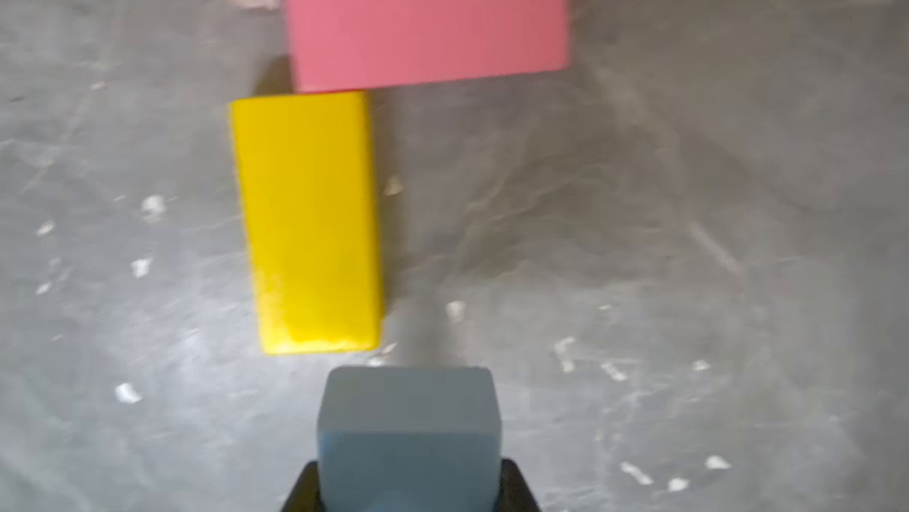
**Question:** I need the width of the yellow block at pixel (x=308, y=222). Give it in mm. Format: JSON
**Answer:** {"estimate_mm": 33}

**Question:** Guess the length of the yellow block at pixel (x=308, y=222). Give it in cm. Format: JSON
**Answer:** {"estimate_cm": 6.0}

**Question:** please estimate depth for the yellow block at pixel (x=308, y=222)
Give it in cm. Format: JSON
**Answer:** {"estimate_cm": 12.3}

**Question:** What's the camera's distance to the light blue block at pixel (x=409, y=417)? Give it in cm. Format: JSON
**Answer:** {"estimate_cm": 7.9}

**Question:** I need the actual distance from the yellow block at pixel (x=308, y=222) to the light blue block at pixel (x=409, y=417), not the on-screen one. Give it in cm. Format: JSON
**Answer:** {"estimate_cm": 5.6}

